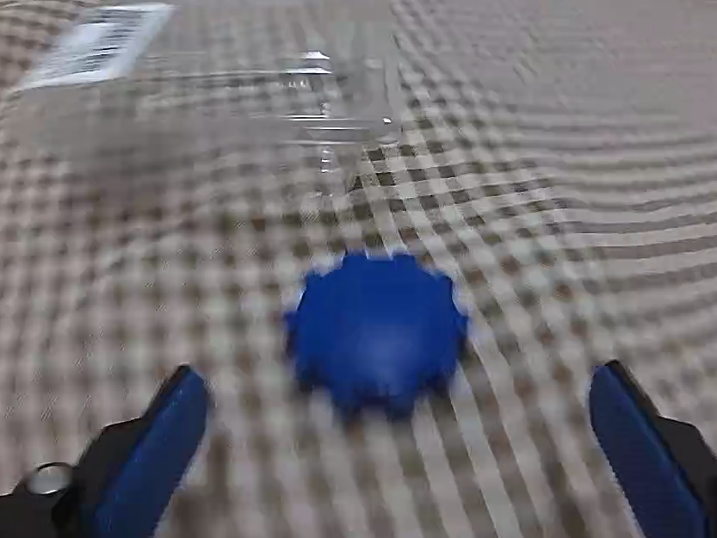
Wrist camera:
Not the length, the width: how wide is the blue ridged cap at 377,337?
5.1 cm.

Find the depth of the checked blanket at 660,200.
21.3 cm.

